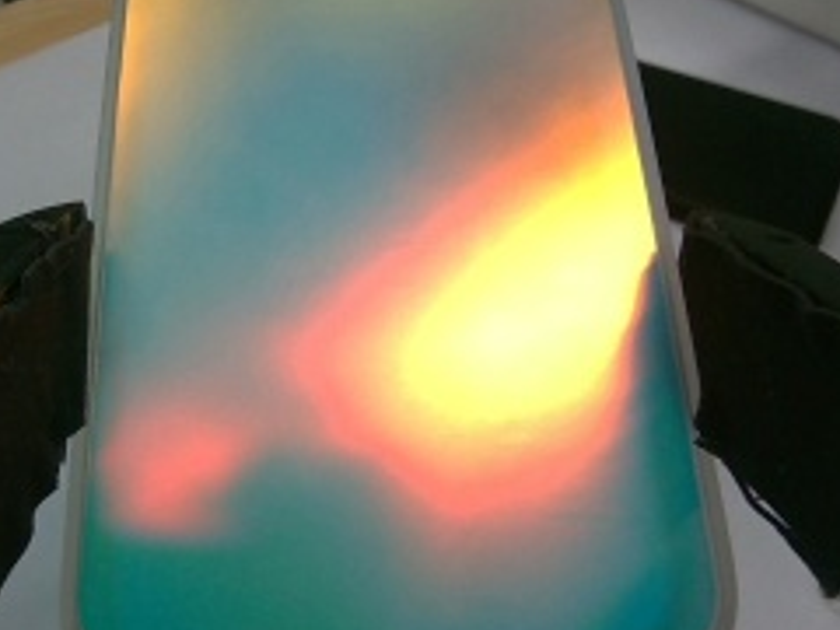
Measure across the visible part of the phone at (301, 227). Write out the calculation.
Physical size ≈ 6.5 cm
Opposite edges: (103, 227), (663, 227)
Size in pixels = 663 − 103 = 560 px
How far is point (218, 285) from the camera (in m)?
0.086
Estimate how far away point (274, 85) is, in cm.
9.4
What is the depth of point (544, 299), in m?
0.085
